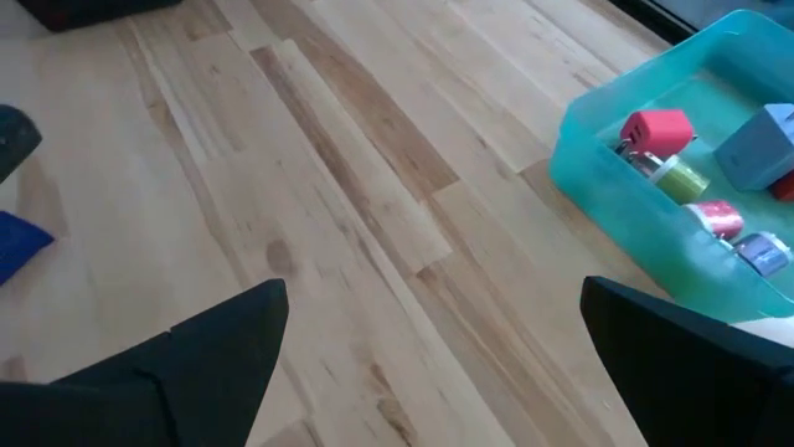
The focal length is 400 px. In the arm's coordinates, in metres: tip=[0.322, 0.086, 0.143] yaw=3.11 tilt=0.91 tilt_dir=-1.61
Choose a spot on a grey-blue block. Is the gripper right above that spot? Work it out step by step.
Grey-blue block: pixel (757, 147)
Going straight down, the gripper lands at: (419, 389)
Offset right in the image ~ 0.274 m
Offset up in the image ~ 0.179 m
Image right, in the arm's axes = (cos(yaw), sin(yaw)) = (cos(3.11), sin(3.11)) = (-1.000, 0.032)
Image up, in the arm's axes = (-sin(yaw), cos(yaw)) = (-0.032, -1.000)
Move = offset right * image right + offset up * image up = 0.274 * (-1.000, 0.032) + 0.179 * (-0.032, -1.000) = (-0.280, -0.170) m
Goal = tip + move = (0.322, 0.086) + (-0.280, -0.170) = (0.042, -0.084) m
Distance to move = sqrt((-0.280)**2 + (-0.170)**2) = 0.328 m
Lined up (within 0.02 m)? 0.328 >= 0.02, so no
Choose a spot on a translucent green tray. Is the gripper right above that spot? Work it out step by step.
Translucent green tray: pixel (596, 157)
Going straight down, the gripper lands at: (419, 389)
Offset right in the image ~ 0.125 m
Offset up in the image ~ 0.144 m
Image right, in the arm's axes = (cos(yaw), sin(yaw)) = (cos(3.11), sin(3.11)) = (-1.000, 0.032)
Image up, in the arm's axes = (-sin(yaw), cos(yaw)) = (-0.032, -1.000)
Move = offset right * image right + offset up * image up = 0.125 * (-1.000, 0.032) + 0.144 * (-0.032, -1.000) = (-0.130, -0.140) m
Goal = tip + move = (0.322, 0.086) + (-0.130, -0.140) = (0.192, -0.054) m
Distance to move = sqrt((-0.130)**2 + (-0.140)**2) = 0.191 m
Lined up (within 0.02 m)? 0.191 >= 0.02, so no
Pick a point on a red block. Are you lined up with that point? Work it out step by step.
Red block: pixel (656, 130)
Going straight down, the gripper lands at: (419, 389)
Offset right in the image ~ 0.195 m
Offset up in the image ~ 0.191 m
Image right, in the arm's axes = (cos(yaw), sin(yaw)) = (cos(3.11), sin(3.11)) = (-1.000, 0.032)
Image up, in the arm's axes = (-sin(yaw), cos(yaw)) = (-0.032, -1.000)
Move = offset right * image right + offset up * image up = 0.195 * (-1.000, 0.032) + 0.191 * (-0.032, -1.000) = (-0.201, -0.185) m
Goal = tip + move = (0.322, 0.086) + (-0.201, -0.185) = (0.121, -0.099) m
Distance to move = sqrt((-0.201)**2 + (-0.185)**2) = 0.273 m
Lined up (within 0.02 m)? 0.273 >= 0.02, so no
